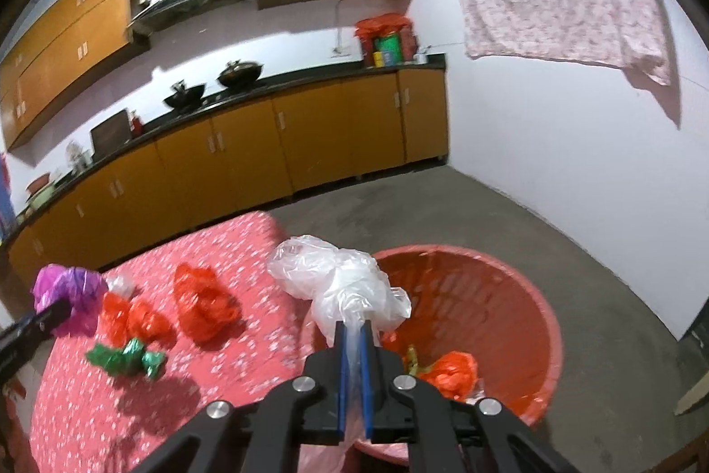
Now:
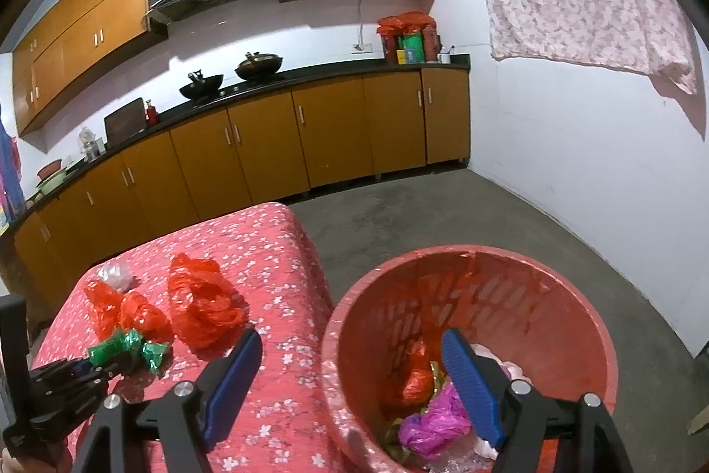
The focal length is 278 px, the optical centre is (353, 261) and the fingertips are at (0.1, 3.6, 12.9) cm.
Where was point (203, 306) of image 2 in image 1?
[205, 306]
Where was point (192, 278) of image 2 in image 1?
[196, 282]
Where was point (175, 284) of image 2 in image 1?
[181, 288]
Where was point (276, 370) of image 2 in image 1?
[265, 356]
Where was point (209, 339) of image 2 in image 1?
[210, 333]
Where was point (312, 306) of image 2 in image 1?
[293, 302]
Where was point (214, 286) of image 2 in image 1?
[214, 289]
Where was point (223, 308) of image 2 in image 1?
[222, 307]
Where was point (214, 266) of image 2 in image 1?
[212, 273]
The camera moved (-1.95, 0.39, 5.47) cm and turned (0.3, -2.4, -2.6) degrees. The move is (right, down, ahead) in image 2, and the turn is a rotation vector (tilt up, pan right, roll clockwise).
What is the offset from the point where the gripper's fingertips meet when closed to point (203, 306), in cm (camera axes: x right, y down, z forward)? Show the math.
Match in image 1: (205, 306)
Lens distortion: too large to triangulate
Depth by eye ≈ 21.5 cm
Right of the camera ≈ -13.1 cm
Down from the camera ≈ 4.0 cm
Offset = (right, down, depth) - fingertips = (-13.1, 4.0, 21.5) - (0.1, 3.6, 12.9) = (-13.2, 0.4, 8.6) cm
Between the fingers? no
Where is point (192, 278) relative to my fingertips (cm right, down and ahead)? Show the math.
Match in image 1: (196, 282)
Lens distortion: too large to triangulate
Depth by eye ≈ 22.3 cm
Right of the camera ≈ -14.7 cm
Down from the camera ≈ 1.5 cm
Offset = (right, down, depth) - fingertips = (-14.7, 1.5, 22.3) - (0.1, 3.6, 12.9) = (-14.8, -2.1, 9.4) cm
Between the fingers? no
